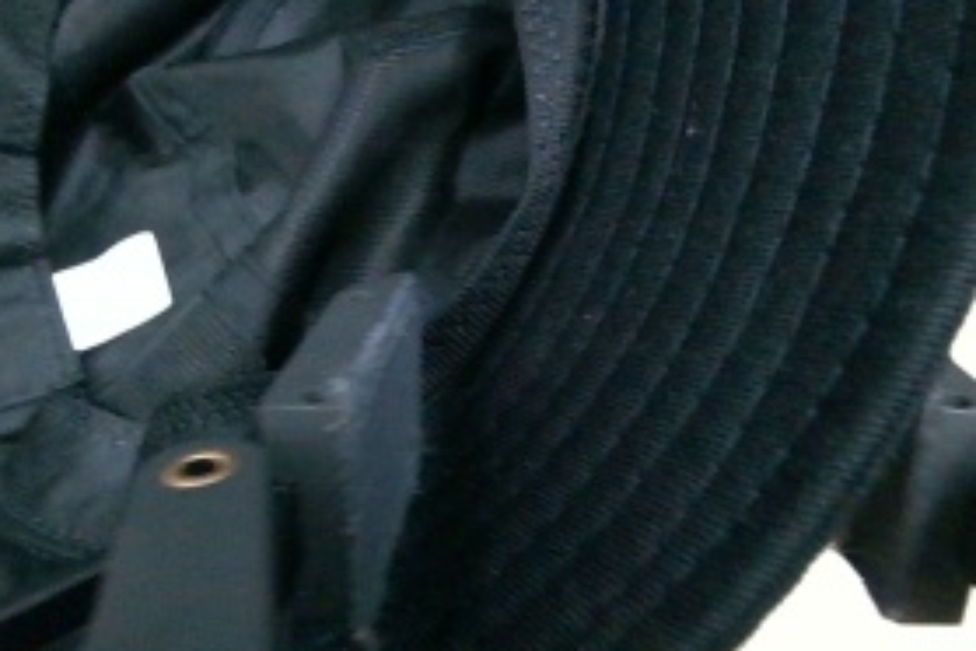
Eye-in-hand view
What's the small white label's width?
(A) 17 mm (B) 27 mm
B
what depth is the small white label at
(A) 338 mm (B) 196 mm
B
